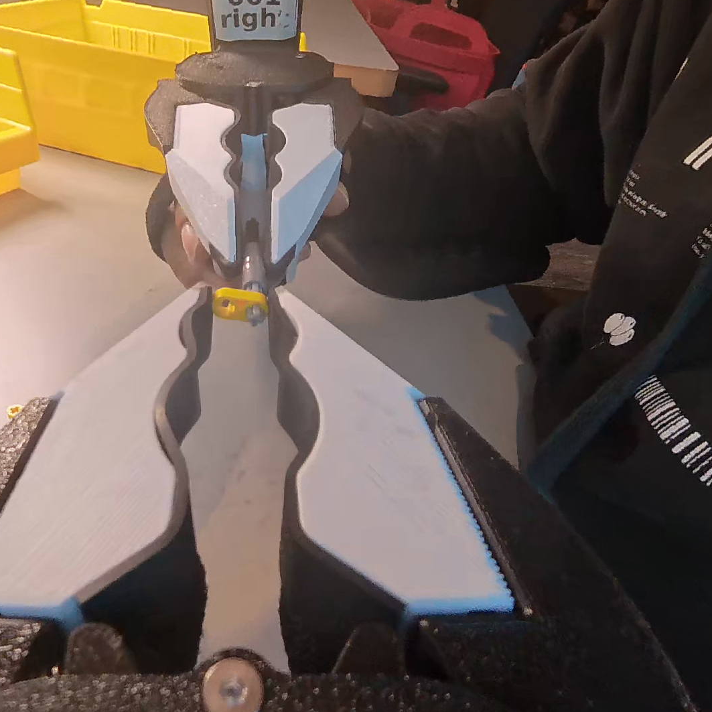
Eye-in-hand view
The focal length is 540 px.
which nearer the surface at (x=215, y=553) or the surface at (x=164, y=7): surface at (x=215, y=553)
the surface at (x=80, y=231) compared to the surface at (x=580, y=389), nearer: surface at (x=580, y=389)
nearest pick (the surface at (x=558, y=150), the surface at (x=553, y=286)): surface at (x=558, y=150)
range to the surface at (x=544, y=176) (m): 0.408
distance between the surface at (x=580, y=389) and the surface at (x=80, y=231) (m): 0.342
